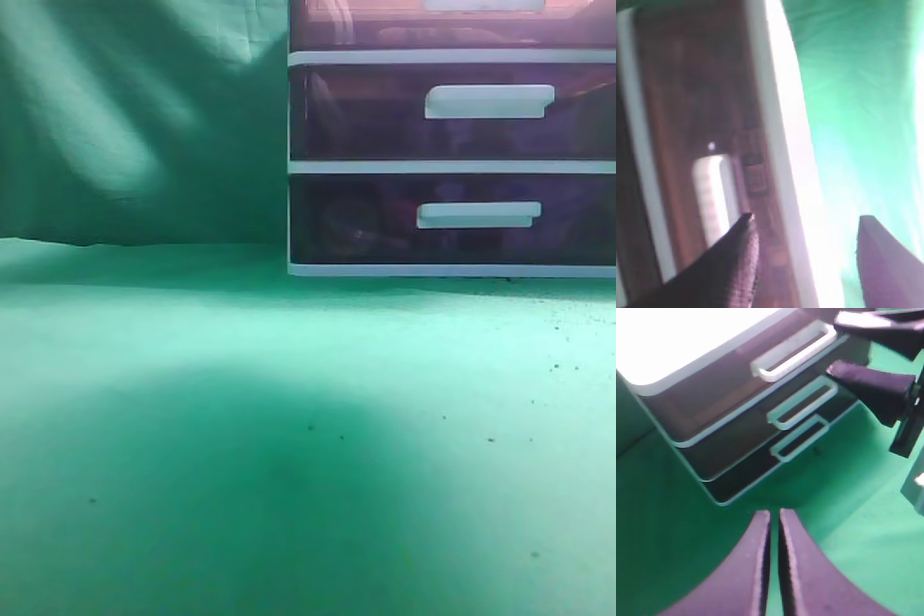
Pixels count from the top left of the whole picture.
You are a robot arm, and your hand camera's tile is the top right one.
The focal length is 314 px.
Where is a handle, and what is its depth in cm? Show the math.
Pixel: (711, 199)
Endpoints: (698, 203), (736, 196)
Span in the image = sqrt((736 - 698)**2 + (203 - 196)**2) = 39 px
Actual span ~ 2.5 cm
Distance = focal length * actual span / span in the image = 314 * 2.5 / 39 = 20.1 cm
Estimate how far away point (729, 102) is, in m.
0.209
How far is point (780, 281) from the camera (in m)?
0.216
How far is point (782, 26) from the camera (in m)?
0.250
